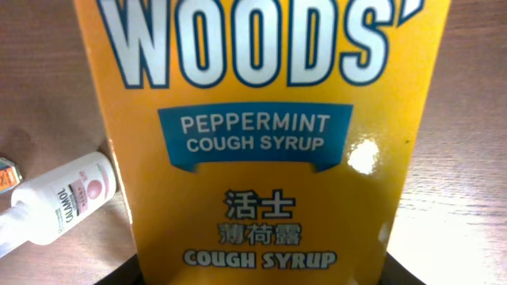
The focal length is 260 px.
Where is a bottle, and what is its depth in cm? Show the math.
Pixel: (57, 198)
Endpoints: (40, 176), (65, 232)
Span in pixels = sqrt((65 - 40)^2 + (232 - 176)^2) = 61 px
Real span: about 5.9 cm
Distance = focal length * real span / span in pixels = 260 * 5.9 / 61 = 25.1 cm
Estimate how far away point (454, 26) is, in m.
0.206
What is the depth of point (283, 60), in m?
0.041
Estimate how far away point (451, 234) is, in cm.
25.8
